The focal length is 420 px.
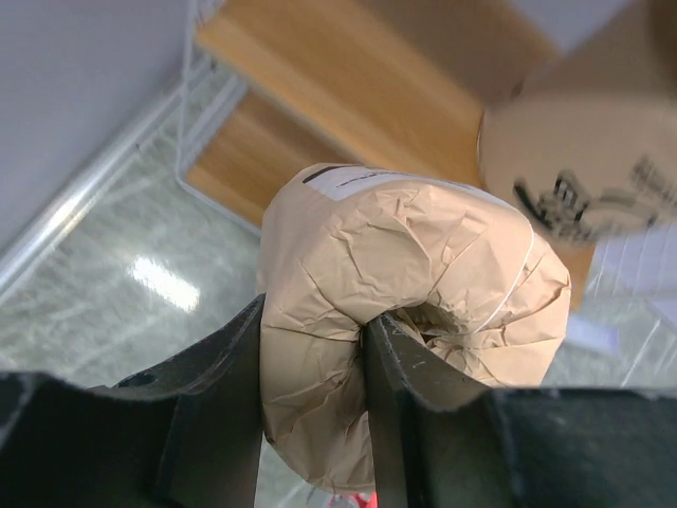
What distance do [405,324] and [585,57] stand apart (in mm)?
163

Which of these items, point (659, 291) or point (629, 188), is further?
point (659, 291)

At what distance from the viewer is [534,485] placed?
29 mm

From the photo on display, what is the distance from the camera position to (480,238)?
122 millimetres

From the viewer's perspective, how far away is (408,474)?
62 millimetres

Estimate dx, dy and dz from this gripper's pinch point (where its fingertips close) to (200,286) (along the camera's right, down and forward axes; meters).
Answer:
(-0.137, 0.013, 0.284)

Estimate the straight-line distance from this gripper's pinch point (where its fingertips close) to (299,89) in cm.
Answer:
14.0

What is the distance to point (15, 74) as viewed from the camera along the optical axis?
259 mm

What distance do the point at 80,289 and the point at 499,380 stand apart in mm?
395

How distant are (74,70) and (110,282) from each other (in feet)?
0.629

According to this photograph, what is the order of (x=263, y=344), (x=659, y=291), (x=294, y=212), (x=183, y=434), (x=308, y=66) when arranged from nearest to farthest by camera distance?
(x=183, y=434) < (x=263, y=344) < (x=294, y=212) < (x=308, y=66) < (x=659, y=291)

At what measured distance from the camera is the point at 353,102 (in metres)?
0.243

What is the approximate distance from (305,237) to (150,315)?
1.135ft

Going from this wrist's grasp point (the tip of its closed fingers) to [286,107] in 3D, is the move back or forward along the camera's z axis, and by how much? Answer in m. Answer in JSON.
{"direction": "forward", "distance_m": 0.083}

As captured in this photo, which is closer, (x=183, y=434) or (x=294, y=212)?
(x=183, y=434)

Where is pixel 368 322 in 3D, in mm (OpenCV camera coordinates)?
(9, 19, 118)

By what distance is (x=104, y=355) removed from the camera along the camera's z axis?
1.282ft

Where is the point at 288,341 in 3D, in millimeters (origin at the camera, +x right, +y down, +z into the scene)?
(-14, 24, 116)

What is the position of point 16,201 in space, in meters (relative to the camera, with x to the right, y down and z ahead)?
(-0.278, -0.048, 0.355)

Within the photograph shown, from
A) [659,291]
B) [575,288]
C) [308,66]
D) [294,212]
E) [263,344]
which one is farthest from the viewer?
[659,291]

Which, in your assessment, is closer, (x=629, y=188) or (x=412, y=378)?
(x=412, y=378)

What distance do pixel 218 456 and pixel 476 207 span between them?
93mm

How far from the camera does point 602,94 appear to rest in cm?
18.4

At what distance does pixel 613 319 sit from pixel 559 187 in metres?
0.564

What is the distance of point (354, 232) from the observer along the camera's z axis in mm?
115

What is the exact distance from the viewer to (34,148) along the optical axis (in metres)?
0.331

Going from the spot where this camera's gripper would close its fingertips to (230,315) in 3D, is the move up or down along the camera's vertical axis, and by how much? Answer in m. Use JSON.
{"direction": "down", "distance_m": 0.045}
